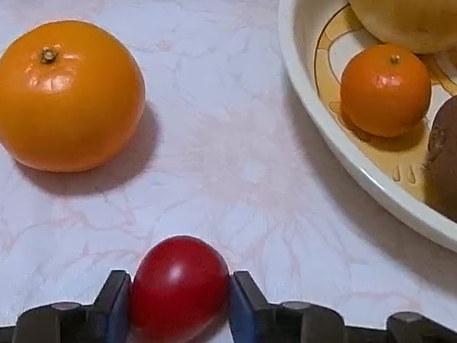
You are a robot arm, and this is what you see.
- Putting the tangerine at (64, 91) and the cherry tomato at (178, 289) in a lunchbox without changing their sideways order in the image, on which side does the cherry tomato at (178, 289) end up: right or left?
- right
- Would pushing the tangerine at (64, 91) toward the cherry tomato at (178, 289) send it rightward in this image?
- yes
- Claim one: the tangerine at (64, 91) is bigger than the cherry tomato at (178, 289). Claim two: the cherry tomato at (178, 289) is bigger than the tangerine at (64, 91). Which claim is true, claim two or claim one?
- claim one
